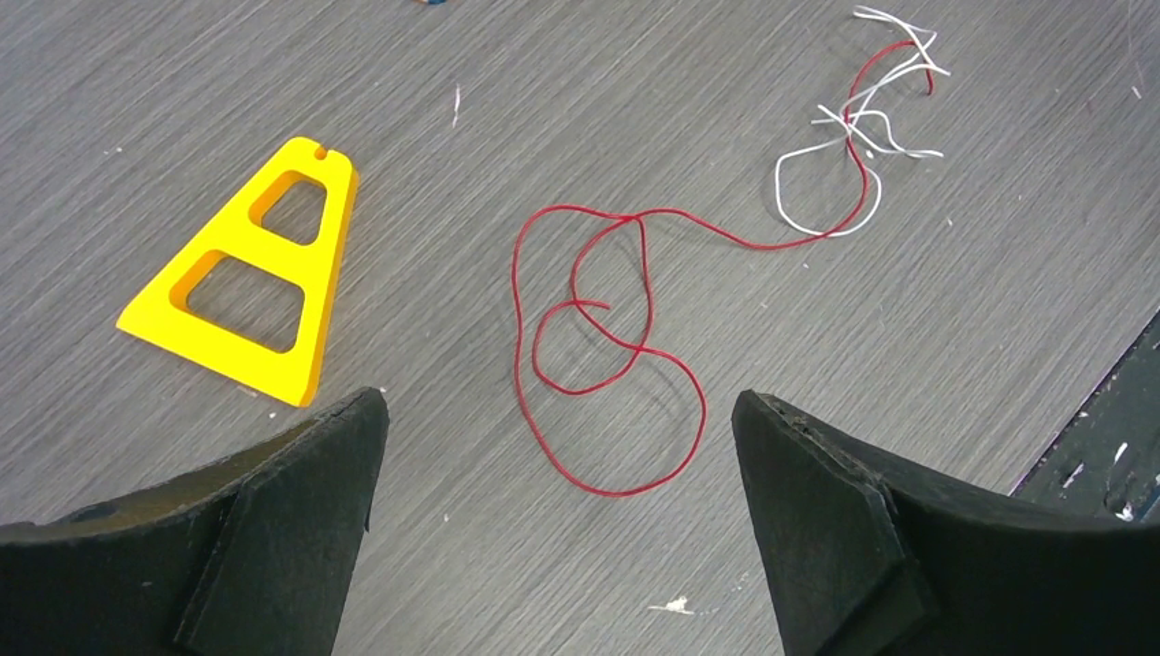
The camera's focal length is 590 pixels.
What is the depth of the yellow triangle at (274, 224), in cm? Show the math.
Actual size ≈ 12.3 cm
Endpoints: (210, 370), (312, 142)
Size in pixels = √((312 − 210)² + (370 − 142)²) = 250 px
Depth = focal length × actual size ÷ size in pixels = 590 × 12.3 ÷ 250 = 29.0 cm
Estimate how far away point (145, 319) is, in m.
0.282
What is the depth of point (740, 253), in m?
0.331
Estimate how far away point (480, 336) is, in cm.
31.2
